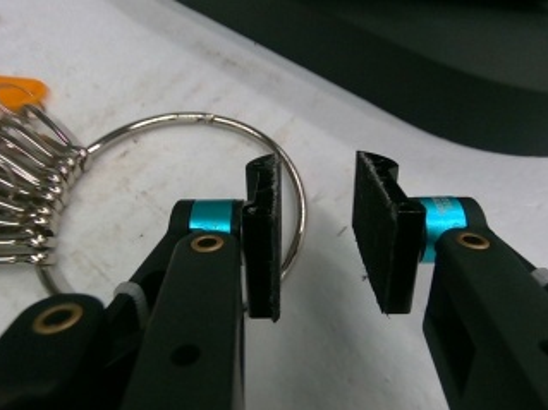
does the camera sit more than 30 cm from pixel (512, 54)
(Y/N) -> N
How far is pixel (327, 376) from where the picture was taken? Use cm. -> approximately 9.8 cm
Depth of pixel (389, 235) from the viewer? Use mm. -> approximately 74 mm
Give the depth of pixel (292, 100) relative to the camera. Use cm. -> approximately 15.2 cm
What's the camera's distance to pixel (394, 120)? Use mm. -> approximately 143 mm
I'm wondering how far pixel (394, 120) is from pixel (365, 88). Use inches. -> approximately 0.7 in
